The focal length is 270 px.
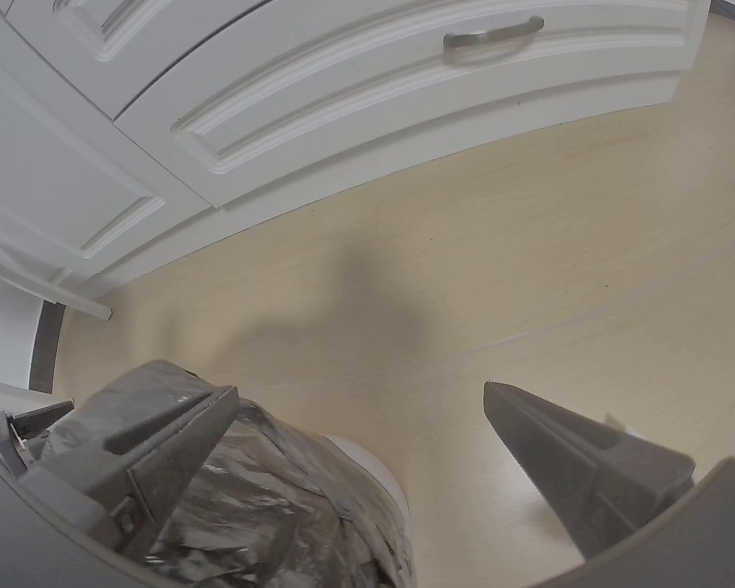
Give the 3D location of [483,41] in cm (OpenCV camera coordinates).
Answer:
(11.4, -23.2, 17.3)

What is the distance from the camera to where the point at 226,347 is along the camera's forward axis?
1.187ft

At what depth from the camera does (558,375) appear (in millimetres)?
230

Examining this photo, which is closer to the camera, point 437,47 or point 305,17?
point 305,17

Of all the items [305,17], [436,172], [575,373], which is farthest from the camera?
[436,172]

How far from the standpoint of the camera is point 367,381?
289mm

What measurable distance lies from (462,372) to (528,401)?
0.198 meters

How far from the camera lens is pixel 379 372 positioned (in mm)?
288

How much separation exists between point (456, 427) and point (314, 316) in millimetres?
204

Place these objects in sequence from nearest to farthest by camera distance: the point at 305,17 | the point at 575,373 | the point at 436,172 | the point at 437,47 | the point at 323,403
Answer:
the point at 305,17
the point at 437,47
the point at 575,373
the point at 323,403
the point at 436,172

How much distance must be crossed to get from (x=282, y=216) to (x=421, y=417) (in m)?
0.343

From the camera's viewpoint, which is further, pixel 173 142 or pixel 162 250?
pixel 162 250

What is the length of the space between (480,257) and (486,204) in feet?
0.235

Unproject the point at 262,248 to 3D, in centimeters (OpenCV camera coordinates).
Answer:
(-16.5, -6.9, 39.6)

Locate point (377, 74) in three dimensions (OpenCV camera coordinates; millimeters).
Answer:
(12, -212, 208)

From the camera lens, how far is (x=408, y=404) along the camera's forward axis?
270mm

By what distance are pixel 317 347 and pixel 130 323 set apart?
18.95 inches

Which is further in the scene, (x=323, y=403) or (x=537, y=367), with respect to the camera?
(x=323, y=403)

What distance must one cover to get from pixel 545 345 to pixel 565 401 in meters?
0.059

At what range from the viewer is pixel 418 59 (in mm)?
196

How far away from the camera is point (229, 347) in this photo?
360mm

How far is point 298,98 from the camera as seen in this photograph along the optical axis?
21.7cm

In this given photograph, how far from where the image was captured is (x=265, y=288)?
1.215 feet
